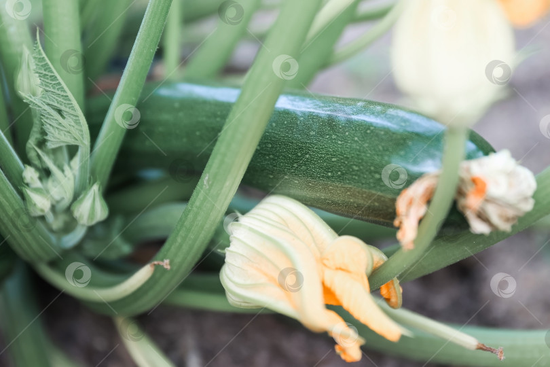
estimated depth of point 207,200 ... 37.5 cm
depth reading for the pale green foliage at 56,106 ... 38.7 cm
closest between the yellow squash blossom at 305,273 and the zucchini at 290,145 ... the yellow squash blossom
